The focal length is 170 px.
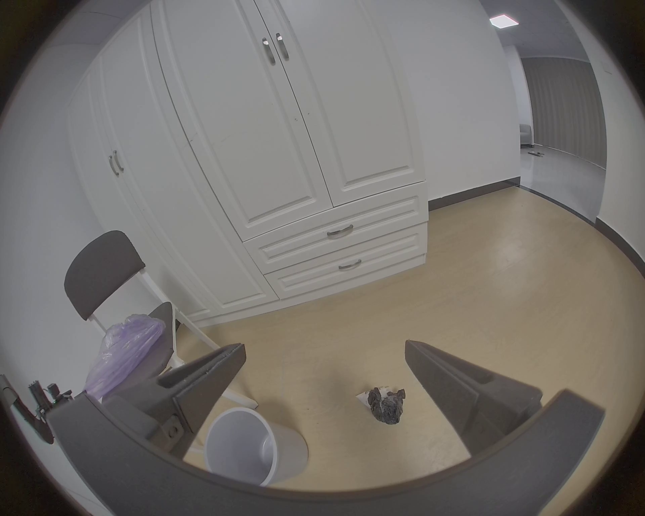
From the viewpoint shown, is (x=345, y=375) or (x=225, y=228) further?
(x=225, y=228)

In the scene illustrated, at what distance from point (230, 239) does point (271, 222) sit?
20.1 centimetres

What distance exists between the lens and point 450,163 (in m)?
1.06

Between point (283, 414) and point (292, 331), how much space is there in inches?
14.71

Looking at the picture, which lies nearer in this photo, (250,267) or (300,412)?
(300,412)

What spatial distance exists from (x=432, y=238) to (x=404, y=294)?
0.49 m

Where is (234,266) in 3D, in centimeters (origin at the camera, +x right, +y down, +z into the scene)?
(-40.7, 3.8, 75.4)

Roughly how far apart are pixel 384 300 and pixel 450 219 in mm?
874

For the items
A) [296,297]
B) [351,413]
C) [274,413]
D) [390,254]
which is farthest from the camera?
[296,297]

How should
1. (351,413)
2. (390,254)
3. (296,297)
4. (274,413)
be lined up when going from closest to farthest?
1. (351,413)
2. (274,413)
3. (390,254)
4. (296,297)

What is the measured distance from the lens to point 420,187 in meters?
0.62

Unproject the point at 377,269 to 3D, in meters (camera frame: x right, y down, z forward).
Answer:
(0.267, 0.054, 0.838)

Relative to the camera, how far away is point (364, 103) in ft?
1.49

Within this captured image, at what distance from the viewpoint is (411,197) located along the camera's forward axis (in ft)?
2.10

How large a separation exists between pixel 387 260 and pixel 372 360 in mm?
455

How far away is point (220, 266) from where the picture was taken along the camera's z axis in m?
0.75

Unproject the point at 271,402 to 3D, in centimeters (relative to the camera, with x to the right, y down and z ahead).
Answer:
(-19.8, 55.1, 53.8)

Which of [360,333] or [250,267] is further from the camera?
[250,267]

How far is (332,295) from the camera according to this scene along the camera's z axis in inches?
35.94

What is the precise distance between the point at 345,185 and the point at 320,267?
0.38 m

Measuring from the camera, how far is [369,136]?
51.5 centimetres

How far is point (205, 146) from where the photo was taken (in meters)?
0.47

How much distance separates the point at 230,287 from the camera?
81.9 cm
